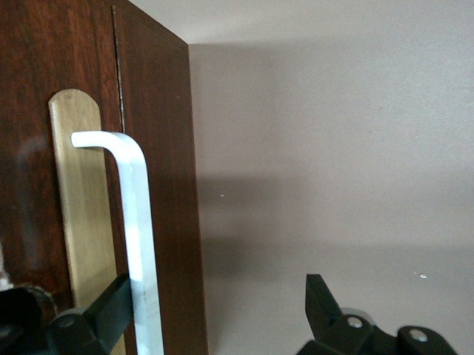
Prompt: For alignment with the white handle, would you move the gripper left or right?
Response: left

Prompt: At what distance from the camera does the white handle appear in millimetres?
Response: 130

